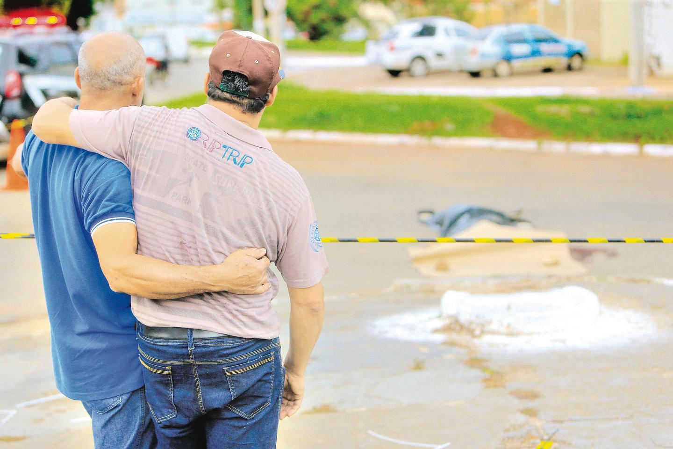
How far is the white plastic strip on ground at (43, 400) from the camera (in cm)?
417.6
